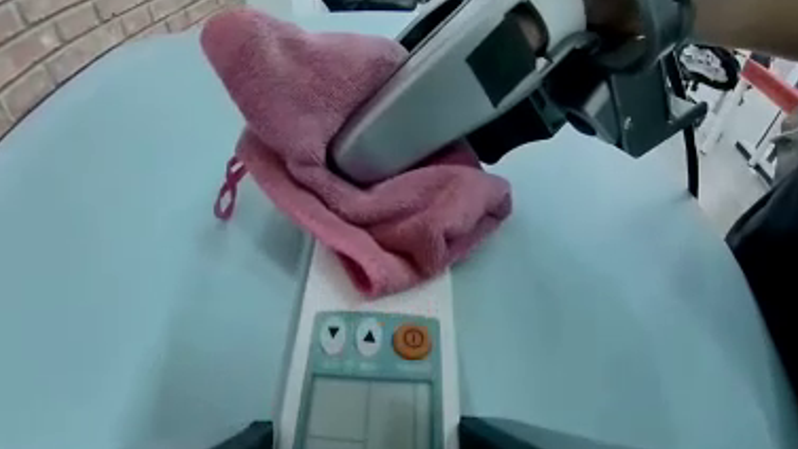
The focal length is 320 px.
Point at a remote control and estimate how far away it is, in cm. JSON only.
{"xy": [365, 369], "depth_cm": 9.7}
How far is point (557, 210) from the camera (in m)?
0.163
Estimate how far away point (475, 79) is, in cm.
8.8
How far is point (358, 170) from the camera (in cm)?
10.7
